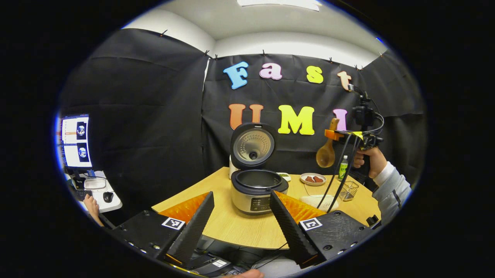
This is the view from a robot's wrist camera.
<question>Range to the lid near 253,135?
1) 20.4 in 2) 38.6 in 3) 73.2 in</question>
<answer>1</answer>
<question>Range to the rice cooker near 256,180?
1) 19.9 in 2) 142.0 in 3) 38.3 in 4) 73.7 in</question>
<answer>1</answer>
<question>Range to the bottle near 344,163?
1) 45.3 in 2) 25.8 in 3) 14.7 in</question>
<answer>2</answer>
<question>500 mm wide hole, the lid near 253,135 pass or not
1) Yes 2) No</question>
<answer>1</answer>
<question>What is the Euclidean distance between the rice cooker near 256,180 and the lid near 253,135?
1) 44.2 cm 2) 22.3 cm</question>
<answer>2</answer>
